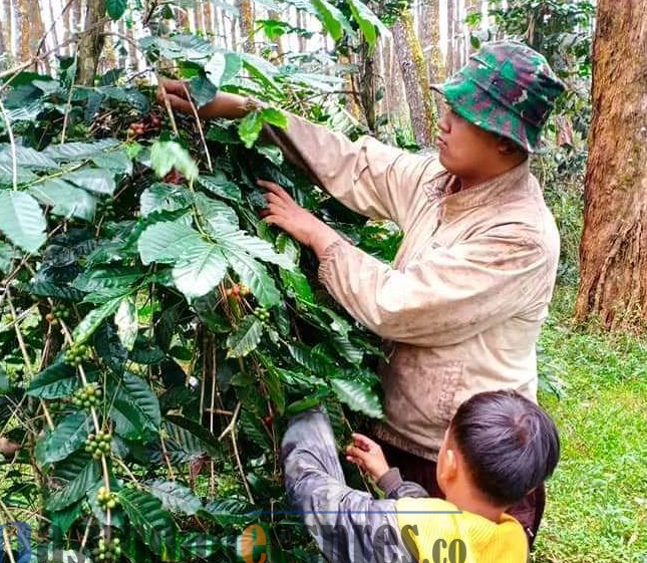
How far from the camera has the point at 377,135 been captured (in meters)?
2.29

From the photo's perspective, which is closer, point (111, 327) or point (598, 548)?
point (111, 327)

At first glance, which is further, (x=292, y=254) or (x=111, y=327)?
(x=292, y=254)

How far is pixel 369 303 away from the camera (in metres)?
1.38

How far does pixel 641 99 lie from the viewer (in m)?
4.33

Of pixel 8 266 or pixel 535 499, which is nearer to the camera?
pixel 8 266

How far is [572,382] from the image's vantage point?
4.02 meters

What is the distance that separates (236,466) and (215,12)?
1036 cm

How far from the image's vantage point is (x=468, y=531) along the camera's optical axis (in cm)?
121

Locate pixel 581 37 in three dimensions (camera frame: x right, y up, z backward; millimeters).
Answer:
(1869, 1767, -5174)

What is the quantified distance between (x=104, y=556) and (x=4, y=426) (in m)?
0.32

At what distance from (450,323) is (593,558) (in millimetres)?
1662

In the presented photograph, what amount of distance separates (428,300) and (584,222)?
362 centimetres

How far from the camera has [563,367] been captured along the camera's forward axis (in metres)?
4.15

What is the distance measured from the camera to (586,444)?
11.1 feet

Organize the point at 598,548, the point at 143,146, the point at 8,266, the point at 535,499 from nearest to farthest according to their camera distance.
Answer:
the point at 8,266
the point at 143,146
the point at 535,499
the point at 598,548

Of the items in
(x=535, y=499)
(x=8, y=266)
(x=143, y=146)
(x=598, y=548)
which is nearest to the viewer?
(x=8, y=266)

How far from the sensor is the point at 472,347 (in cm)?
147

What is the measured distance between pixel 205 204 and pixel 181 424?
0.39m

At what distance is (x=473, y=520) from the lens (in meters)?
1.22

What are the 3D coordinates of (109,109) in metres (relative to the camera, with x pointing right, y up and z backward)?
(-0.42, 0.33, -1.41)

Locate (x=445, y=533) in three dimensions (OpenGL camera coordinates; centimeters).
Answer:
(20, -42, -119)

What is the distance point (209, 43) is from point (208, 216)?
371mm
